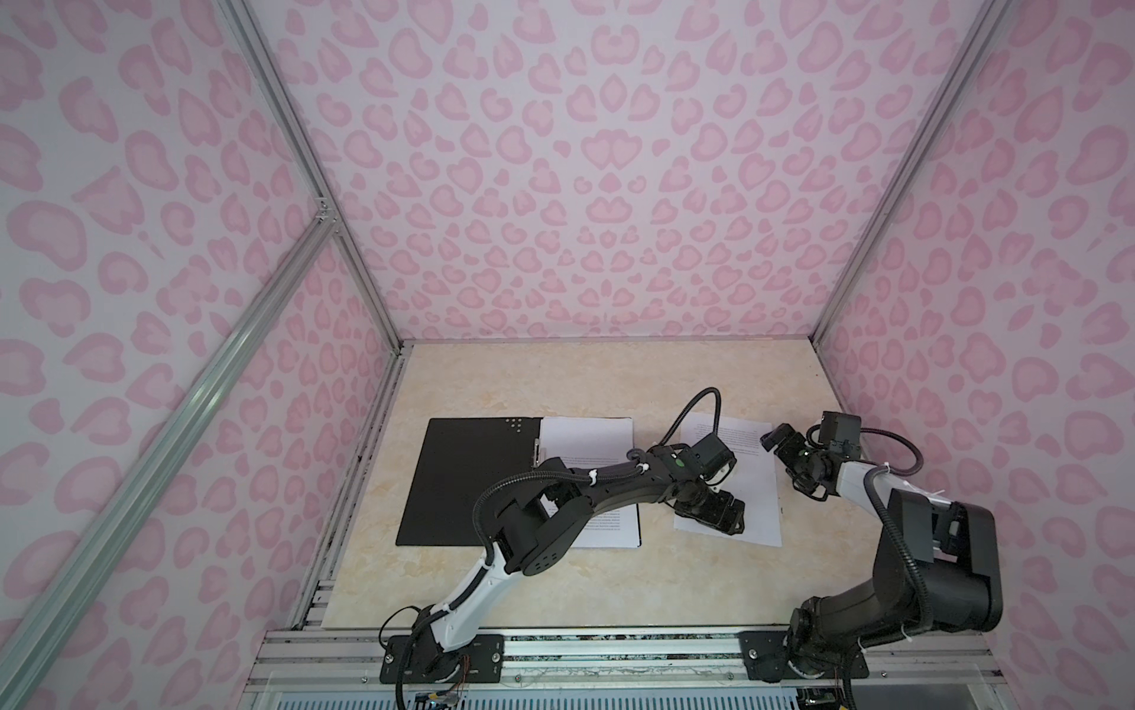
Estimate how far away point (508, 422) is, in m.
1.060
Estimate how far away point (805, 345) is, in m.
1.231
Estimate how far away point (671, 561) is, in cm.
85.6
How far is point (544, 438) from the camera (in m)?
1.020
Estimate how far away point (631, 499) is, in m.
0.630
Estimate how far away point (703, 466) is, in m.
0.727
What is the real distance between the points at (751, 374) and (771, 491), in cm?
33.7
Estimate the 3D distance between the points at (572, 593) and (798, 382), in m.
0.763
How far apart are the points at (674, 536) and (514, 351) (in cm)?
63.5
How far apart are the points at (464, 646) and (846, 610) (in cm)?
53.3
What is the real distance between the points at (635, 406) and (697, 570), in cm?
39.5
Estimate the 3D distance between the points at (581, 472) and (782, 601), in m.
0.524
